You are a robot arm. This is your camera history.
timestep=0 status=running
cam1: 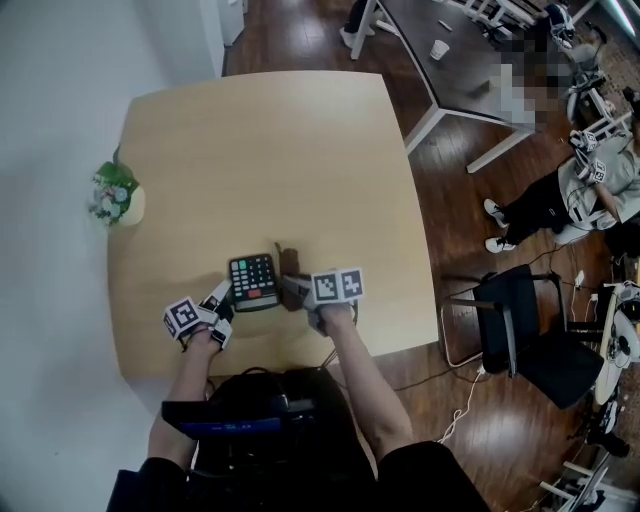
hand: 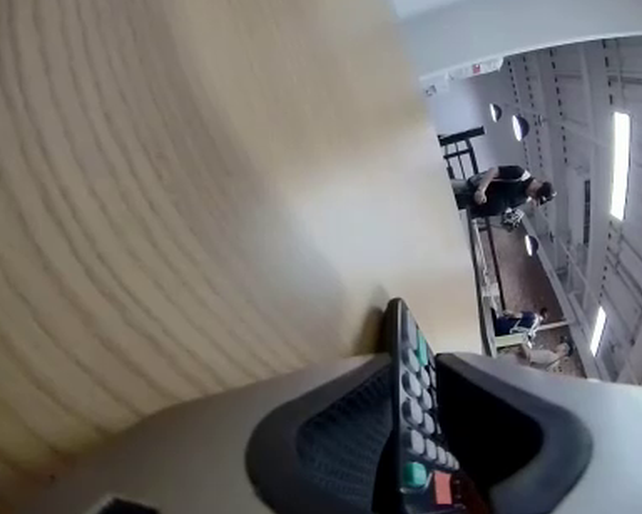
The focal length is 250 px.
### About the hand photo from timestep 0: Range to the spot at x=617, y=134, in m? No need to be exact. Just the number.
1.06

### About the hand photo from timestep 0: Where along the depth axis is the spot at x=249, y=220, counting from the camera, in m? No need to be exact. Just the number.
0.09

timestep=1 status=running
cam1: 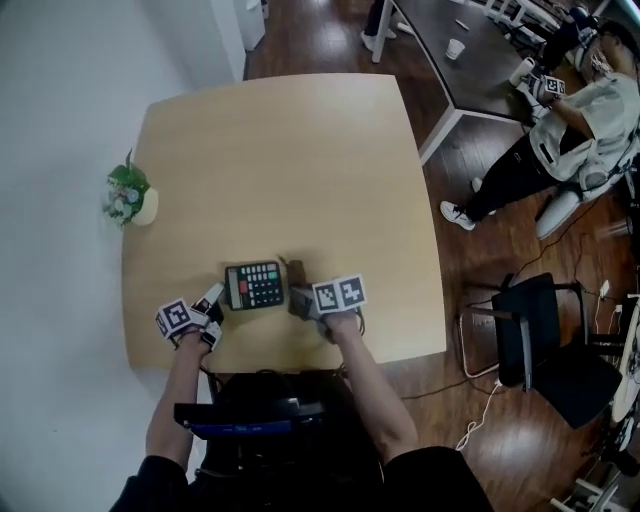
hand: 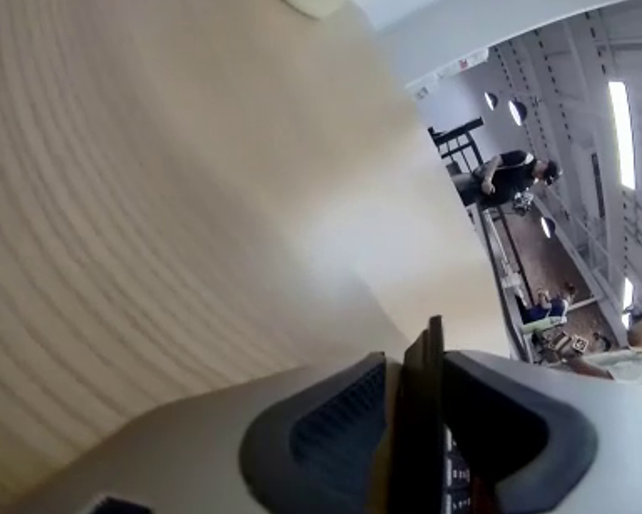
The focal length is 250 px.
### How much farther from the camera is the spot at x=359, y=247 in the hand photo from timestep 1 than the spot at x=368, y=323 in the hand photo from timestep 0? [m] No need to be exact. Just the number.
0.04

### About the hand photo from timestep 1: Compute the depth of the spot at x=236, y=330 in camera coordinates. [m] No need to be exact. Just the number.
0.10

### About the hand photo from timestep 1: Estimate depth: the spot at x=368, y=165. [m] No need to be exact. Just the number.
0.24

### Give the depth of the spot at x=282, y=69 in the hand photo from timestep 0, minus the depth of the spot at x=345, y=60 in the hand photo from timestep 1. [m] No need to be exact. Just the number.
-0.17

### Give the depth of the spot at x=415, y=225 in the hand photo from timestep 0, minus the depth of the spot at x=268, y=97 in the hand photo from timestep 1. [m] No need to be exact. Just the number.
0.12

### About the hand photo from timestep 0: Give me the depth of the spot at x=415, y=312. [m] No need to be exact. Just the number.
0.21

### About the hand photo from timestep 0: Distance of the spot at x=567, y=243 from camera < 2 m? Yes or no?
No

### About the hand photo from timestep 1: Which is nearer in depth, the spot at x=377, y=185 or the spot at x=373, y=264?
spot at x=373, y=264

